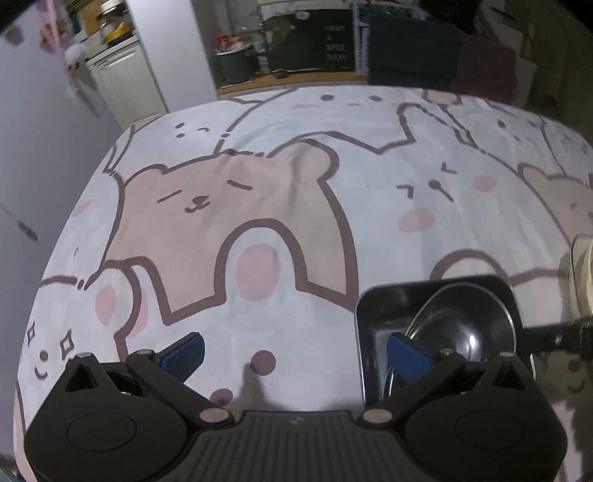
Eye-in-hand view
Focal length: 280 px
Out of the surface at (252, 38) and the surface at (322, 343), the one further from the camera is the surface at (252, 38).
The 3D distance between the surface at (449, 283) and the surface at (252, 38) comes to 88.3 in.
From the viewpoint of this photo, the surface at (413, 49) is 29.7 in away.
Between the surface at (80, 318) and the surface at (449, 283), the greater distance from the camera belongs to the surface at (80, 318).
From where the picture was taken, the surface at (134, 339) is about 9.3 in away.
